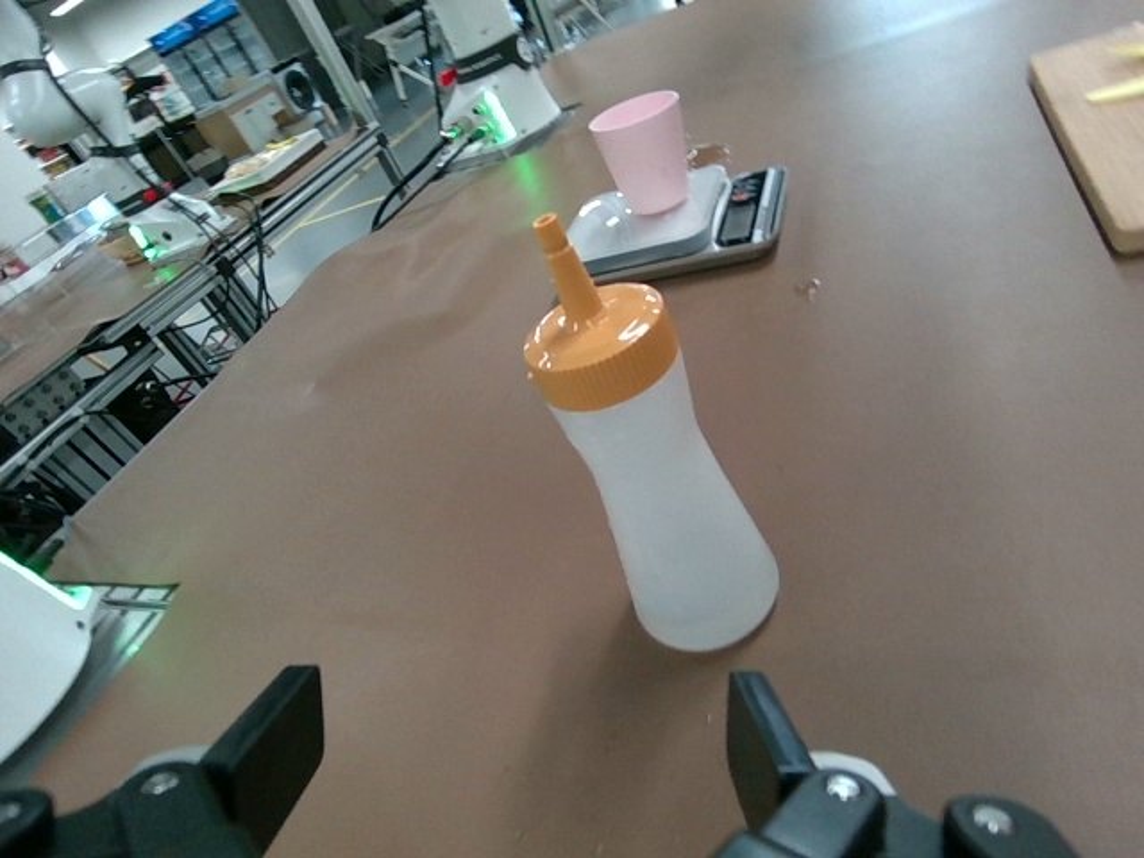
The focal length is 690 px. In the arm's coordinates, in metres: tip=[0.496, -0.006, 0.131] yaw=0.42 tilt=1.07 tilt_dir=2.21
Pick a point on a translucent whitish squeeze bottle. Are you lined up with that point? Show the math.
Translucent whitish squeeze bottle: pixel (605, 361)
Spot straight below the gripper: below the picture
Gap right in the picture ≈ 0.031 m
Gap up in the picture ≈ 0.100 m
Picture right, in the arm's axes = (cos(yaw), sin(yaw)) = (cos(0.42), sin(0.42)) = (0.913, 0.408)
Picture up, in the arm's axes = (-sin(yaw), cos(yaw)) = (-0.408, 0.913)
Move = gap right × picture right + gap up × picture up = 0.031 × (0.913, 0.408) + 0.100 × (-0.408, 0.913) = (-0.012, 0.104) m
Goal = tip + move = (0.496, -0.006) + (-0.012, 0.104) = (0.484, 0.098) m
Distance to move = √((-0.012)² + 0.104²) = 0.105 m
Lined up (within 0.02 m)? 0.105 ≥ 0.02, so no
